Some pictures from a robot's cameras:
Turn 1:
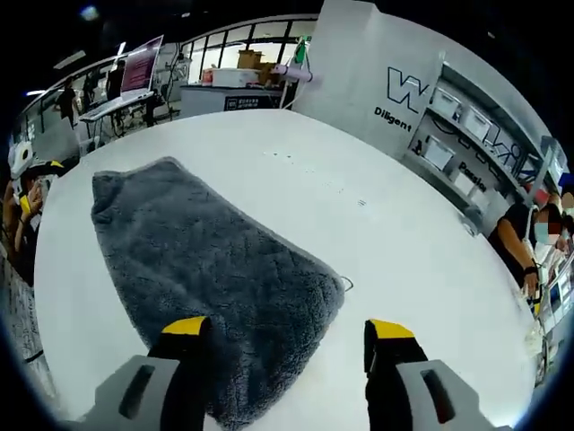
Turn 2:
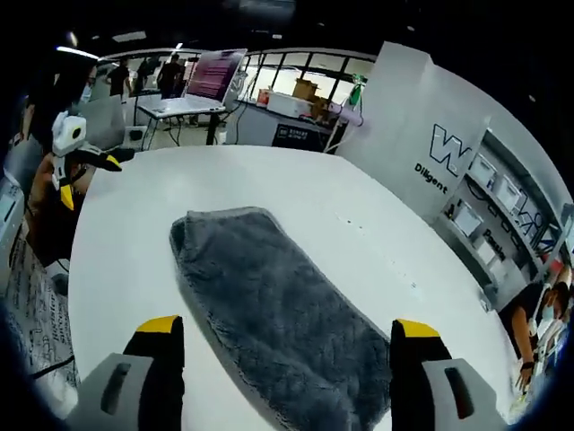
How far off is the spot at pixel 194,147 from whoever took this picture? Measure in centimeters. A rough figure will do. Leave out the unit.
53
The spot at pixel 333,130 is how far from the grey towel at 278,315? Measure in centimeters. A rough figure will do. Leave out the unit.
251
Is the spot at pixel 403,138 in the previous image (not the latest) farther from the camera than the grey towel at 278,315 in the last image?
Yes
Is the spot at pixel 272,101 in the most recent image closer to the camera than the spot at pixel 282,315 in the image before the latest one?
No
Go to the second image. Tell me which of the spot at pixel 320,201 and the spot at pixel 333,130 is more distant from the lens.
spot at pixel 333,130
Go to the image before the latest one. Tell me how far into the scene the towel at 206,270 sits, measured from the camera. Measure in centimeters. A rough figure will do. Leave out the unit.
16
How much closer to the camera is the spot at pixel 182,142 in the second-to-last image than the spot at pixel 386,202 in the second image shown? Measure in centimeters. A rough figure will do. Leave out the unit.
32
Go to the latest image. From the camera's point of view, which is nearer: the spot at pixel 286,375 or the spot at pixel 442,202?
spot at pixel 286,375
